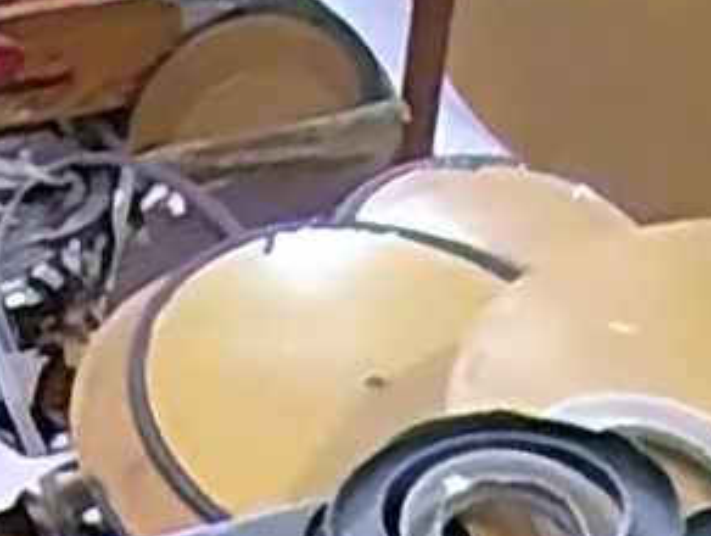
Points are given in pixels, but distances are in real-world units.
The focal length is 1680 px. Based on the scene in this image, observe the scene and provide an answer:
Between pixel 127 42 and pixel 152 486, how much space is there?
0.502 metres

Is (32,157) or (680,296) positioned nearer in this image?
(680,296)

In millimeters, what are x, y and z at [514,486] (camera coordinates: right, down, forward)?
(73, 101, 808)

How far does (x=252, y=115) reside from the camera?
4.583 ft

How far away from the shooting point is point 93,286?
1296 millimetres

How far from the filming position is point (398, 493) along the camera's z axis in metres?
0.798

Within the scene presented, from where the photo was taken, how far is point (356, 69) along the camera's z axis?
4.682 ft

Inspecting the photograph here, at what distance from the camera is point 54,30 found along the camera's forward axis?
1.303 meters

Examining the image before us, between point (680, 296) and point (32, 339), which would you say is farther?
point (32, 339)

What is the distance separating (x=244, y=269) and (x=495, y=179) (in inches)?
13.12

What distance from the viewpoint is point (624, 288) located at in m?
0.978

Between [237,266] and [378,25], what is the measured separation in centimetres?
73.4

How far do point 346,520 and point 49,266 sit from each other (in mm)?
525

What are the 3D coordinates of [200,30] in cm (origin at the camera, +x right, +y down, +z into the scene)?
(-12.7, -19.6, 137.5)

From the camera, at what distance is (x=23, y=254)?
1.246 m

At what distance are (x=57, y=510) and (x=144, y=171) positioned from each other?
35.5cm

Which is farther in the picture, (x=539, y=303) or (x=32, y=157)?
(x=32, y=157)

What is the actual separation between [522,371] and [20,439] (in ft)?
1.305

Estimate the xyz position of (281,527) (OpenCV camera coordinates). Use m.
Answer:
(-0.036, 0.124, 0.818)

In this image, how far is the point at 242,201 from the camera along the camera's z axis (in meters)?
1.395

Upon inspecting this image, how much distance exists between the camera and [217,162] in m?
1.385
